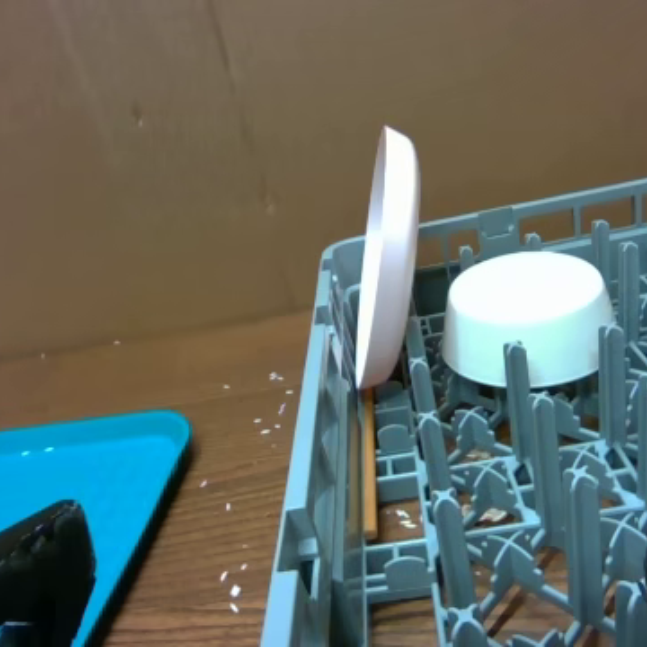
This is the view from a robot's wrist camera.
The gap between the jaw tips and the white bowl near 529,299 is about 282 mm.
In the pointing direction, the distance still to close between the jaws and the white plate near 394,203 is 261 mm.
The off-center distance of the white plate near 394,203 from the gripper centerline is 14 mm to the right.
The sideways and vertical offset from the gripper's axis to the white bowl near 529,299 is 97 mm to the right and 64 mm down.
